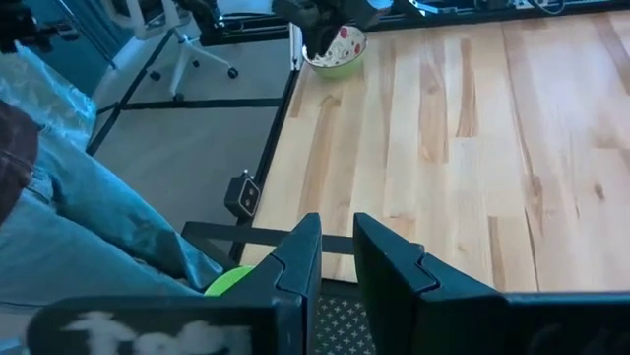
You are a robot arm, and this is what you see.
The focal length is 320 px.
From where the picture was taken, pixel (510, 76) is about 52.1 centimetres away.
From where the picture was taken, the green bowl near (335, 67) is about 56.9 centimetres away.
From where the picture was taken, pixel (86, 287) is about 71.1 centimetres away.
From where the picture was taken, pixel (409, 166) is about 47.1 centimetres away.
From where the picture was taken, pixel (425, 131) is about 49.7 centimetres away.
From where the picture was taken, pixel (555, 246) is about 36.8 centimetres away.
